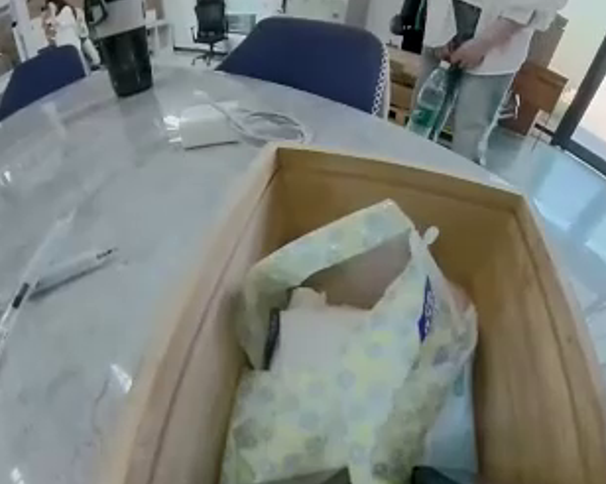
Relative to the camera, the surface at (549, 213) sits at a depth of 171.0 cm.
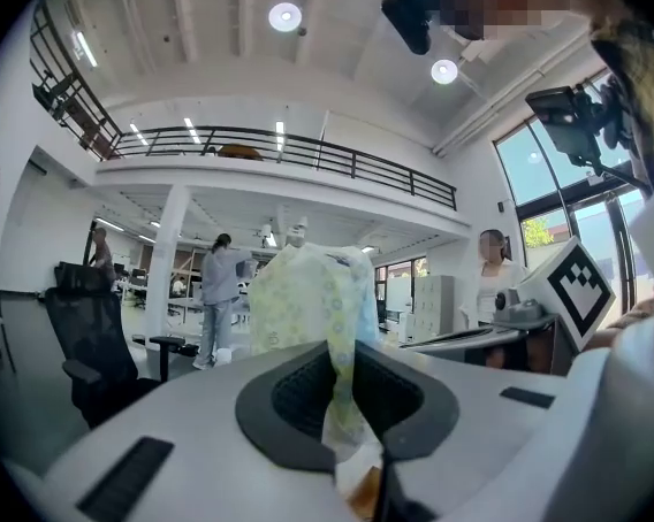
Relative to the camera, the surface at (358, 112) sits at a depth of 306.8 cm.
